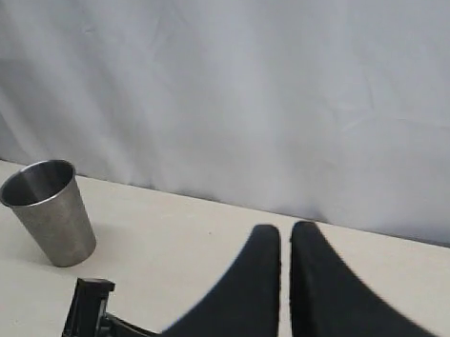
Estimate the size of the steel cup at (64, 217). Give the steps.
Real size: about 13.8 cm
Edge pixels: (24, 169), (92, 250)
Apparent size = sqrt((92 - 24)^2 + (250 - 169)^2) = 106 px
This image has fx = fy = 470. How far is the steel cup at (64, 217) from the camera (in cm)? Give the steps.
Distance from the camera = focal length * real size / apparent size = 470 * 13.8 / 106 = 61.2 cm
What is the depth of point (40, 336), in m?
0.543
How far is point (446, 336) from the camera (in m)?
0.491
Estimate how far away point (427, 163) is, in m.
0.539
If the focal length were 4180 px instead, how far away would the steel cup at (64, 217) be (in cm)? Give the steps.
Distance from the camera = focal length * real size / apparent size = 4180 * 13.8 / 106 = 544.2 cm
